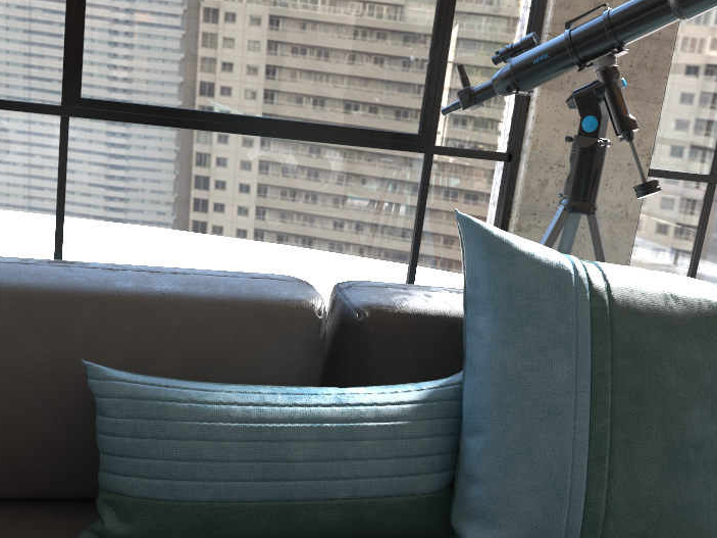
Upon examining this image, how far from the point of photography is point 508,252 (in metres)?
1.30

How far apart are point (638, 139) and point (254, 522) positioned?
237 cm

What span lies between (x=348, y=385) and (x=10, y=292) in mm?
514

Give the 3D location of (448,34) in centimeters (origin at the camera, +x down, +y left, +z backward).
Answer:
(-74, -28, -291)

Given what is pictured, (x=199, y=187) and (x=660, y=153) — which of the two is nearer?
(x=199, y=187)

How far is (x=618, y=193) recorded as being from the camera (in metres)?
3.14

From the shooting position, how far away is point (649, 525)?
117 cm

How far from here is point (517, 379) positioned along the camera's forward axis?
4.01 ft

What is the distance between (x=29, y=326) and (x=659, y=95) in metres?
2.47

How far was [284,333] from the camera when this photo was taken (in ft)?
4.33

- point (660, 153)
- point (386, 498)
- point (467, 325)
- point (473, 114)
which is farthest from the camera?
point (660, 153)

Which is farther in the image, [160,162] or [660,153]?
[660,153]

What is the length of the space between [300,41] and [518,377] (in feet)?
6.02

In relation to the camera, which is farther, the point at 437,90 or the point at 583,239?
the point at 583,239

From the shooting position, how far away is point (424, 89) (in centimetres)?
295

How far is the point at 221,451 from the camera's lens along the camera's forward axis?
3.75 ft

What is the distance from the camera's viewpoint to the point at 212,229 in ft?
9.39

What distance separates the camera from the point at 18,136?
2.64 meters

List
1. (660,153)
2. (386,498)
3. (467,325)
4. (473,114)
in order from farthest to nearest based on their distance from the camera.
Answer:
1. (660,153)
2. (473,114)
3. (467,325)
4. (386,498)

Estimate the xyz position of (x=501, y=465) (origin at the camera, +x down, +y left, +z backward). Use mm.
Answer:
(258, -188, -1189)

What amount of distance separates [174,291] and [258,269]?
164 cm

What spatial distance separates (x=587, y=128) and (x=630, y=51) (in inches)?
31.7

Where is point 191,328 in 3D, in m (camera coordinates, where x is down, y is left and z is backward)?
(0.08, 0.24, -1.28)
